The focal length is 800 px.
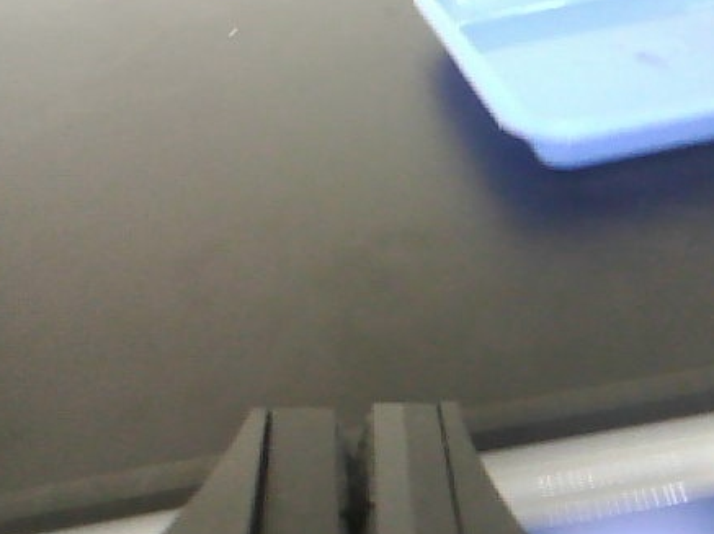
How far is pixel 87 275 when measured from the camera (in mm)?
377

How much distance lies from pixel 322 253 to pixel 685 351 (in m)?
0.157

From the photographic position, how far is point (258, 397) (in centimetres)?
30.0

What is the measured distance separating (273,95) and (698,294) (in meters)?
0.296

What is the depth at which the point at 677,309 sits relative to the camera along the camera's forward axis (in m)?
0.312

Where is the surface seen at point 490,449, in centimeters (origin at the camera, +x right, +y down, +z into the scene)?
(4.6, 6.3, 28.0)

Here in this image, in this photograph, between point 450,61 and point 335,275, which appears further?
point 450,61

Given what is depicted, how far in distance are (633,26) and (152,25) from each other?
0.369 metres

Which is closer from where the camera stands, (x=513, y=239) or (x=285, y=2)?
(x=513, y=239)

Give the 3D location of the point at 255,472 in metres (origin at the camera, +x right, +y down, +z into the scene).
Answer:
(-0.012, 0.025, 0.098)

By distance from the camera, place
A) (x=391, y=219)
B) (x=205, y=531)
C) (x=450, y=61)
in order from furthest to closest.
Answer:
1. (x=450, y=61)
2. (x=391, y=219)
3. (x=205, y=531)

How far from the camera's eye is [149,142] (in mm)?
481

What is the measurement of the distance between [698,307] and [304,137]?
0.777 feet

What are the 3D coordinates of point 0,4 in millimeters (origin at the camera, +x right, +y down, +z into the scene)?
(-326, -241, 739)

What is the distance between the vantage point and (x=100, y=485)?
28.2 cm

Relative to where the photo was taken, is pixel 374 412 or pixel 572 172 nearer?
pixel 374 412

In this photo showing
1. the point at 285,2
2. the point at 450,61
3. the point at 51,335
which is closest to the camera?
the point at 51,335

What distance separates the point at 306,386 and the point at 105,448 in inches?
2.97

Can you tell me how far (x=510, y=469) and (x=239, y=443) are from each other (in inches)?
8.02

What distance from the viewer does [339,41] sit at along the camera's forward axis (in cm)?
57.1

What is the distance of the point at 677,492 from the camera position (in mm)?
334

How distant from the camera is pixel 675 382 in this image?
0.940 ft

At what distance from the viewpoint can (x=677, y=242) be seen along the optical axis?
34.4 centimetres
